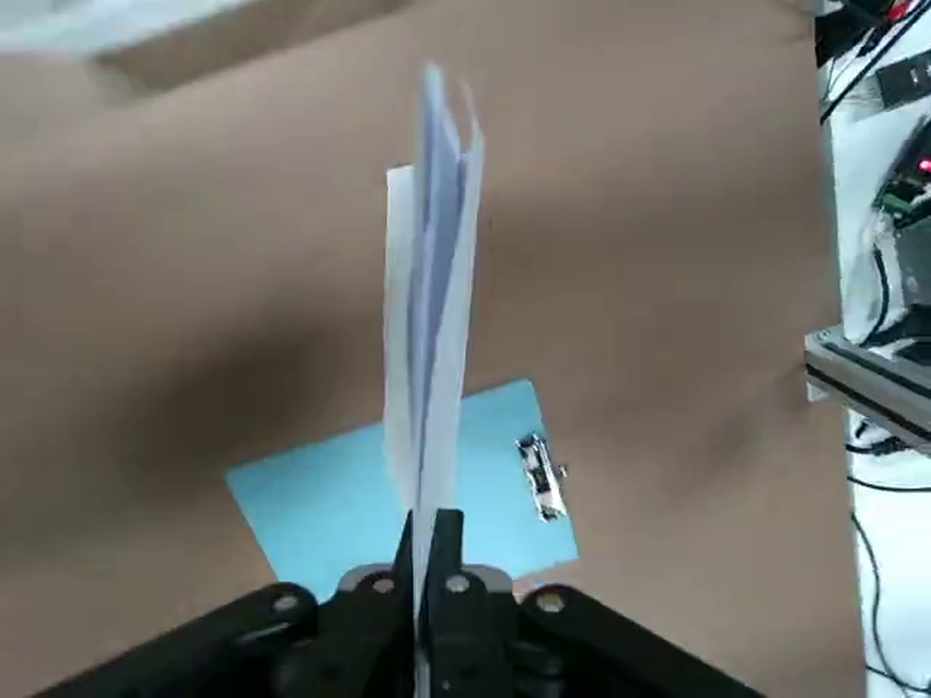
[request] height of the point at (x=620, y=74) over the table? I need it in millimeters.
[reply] Its height is 0 mm.
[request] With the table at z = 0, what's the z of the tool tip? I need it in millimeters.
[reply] The drop is 361 mm.
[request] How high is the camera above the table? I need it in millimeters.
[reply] The camera is at 491 mm.
